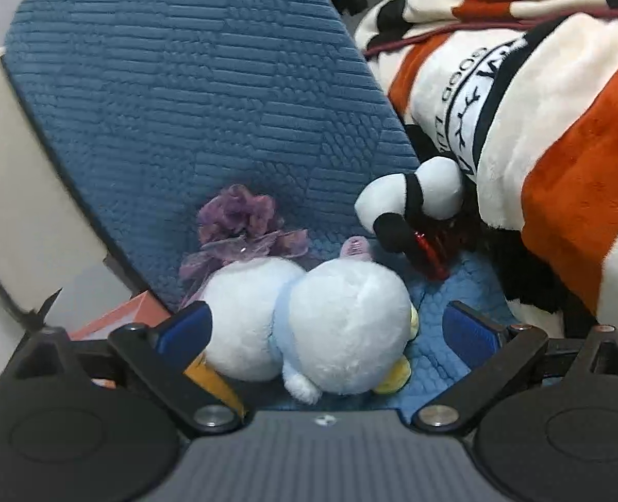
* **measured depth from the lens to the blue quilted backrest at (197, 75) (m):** 0.339
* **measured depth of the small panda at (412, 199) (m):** 0.338
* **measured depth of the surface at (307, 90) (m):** 0.344
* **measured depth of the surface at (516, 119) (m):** 0.220
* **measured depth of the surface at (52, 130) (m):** 0.364
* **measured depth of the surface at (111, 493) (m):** 0.039
